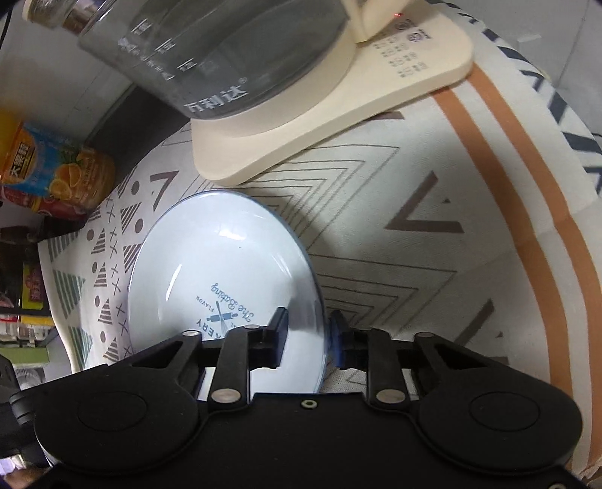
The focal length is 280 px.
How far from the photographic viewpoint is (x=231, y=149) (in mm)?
176

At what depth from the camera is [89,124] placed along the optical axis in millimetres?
254

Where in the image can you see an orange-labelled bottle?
[56,169]

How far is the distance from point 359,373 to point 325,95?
16.4cm

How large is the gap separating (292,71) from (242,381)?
13.8cm

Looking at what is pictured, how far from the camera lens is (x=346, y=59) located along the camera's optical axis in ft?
0.461

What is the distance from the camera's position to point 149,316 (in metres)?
0.193

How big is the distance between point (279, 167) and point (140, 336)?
0.170 meters

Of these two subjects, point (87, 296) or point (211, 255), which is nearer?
point (211, 255)

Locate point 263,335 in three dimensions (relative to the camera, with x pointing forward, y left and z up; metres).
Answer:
(0.099, 0.017, -0.032)

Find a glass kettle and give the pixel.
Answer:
[226, 48]

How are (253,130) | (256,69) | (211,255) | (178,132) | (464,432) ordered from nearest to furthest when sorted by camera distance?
(464,432) < (256,69) < (253,130) < (211,255) < (178,132)

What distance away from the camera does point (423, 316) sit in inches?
5.38

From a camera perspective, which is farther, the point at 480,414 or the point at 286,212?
the point at 286,212

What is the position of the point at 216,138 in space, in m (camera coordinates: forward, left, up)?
(0.182, 0.066, 0.078)

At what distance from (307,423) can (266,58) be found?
0.463 ft

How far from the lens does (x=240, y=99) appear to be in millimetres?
130

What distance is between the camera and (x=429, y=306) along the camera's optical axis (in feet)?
0.448

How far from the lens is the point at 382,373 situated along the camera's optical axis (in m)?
0.067
